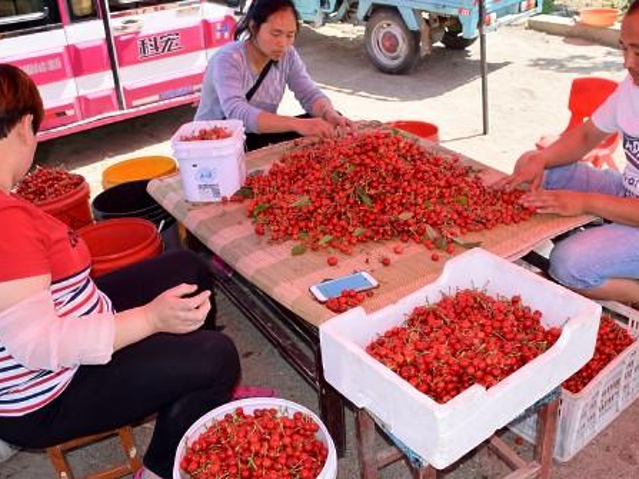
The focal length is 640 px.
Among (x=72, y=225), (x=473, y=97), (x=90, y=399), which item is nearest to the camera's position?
(x=90, y=399)

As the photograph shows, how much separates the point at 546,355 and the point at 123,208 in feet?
11.0

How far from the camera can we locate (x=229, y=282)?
3.94 metres

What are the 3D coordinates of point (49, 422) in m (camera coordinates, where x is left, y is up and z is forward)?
(1.00, -0.68, 2.41)

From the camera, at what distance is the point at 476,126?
297 inches

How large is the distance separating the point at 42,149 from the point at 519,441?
6604 mm

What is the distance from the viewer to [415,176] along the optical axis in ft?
10.9

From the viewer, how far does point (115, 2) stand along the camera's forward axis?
6.66 meters

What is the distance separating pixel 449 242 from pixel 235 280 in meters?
1.46

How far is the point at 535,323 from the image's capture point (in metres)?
2.29

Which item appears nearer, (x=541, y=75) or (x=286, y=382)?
(x=286, y=382)

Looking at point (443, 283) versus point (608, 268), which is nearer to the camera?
point (443, 283)

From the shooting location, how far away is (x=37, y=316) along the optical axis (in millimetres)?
2053

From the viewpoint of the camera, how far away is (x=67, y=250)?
2.33 m

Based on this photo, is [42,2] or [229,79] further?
[42,2]

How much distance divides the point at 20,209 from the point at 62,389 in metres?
0.72

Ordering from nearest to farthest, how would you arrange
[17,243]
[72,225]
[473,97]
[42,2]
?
[17,243], [72,225], [42,2], [473,97]

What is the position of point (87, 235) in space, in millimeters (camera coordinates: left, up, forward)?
(1334, 23, 3779)

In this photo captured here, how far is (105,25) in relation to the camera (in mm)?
6602

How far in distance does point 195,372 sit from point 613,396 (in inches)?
82.3

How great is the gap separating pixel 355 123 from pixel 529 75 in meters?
5.55

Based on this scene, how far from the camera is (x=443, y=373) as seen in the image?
2.06m

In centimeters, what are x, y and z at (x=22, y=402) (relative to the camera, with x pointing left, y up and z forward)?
(106, -58, 234)
